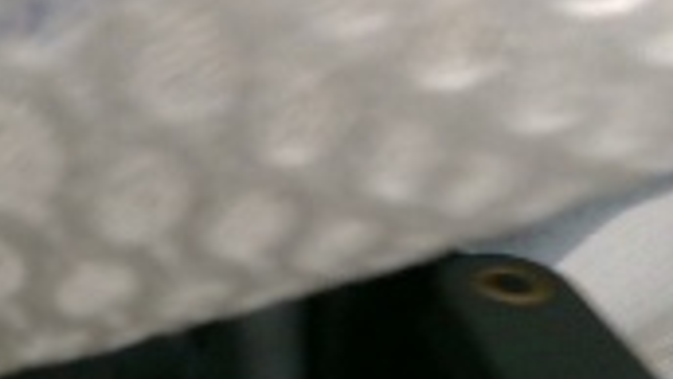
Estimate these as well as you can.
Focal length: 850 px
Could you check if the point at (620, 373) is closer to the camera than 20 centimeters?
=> yep
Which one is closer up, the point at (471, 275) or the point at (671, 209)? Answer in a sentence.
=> Pretty sure it's the point at (471, 275).
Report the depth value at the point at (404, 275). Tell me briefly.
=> Looks like 8.4 centimeters.
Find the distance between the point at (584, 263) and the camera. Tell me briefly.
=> Estimated at 13.0 centimeters.
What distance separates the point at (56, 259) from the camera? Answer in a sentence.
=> It's 7.7 centimeters away.
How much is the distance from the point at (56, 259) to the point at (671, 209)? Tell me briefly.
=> roughly 10.6 centimeters
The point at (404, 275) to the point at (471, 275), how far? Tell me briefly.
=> Straight line: 0.6 centimeters.
